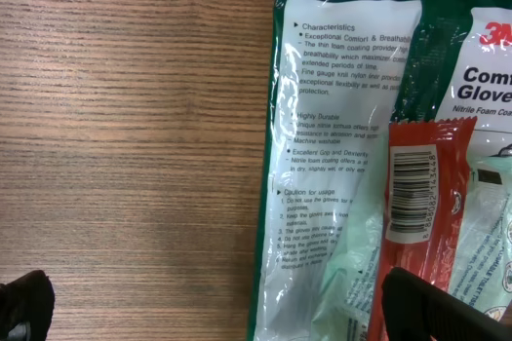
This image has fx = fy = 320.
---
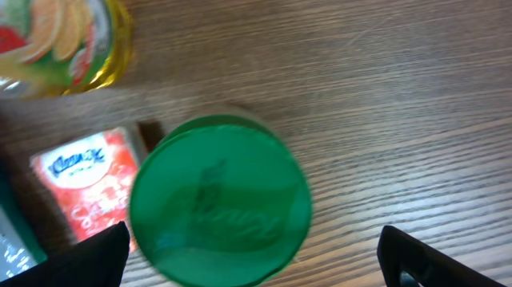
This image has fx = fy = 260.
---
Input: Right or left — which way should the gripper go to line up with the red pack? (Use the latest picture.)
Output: Left
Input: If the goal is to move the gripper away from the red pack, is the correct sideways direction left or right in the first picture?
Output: Left
